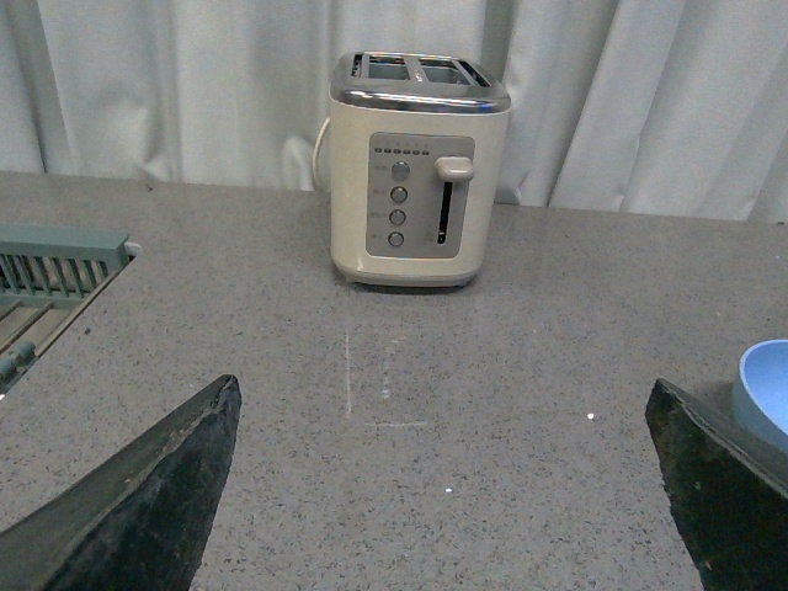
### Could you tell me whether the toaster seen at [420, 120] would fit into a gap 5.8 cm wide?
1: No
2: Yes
1: No

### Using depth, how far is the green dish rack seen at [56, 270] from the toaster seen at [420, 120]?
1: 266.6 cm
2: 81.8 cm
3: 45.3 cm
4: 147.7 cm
3: 45.3 cm

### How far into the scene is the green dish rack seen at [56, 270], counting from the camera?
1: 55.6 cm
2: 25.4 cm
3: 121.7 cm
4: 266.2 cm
1: 55.6 cm

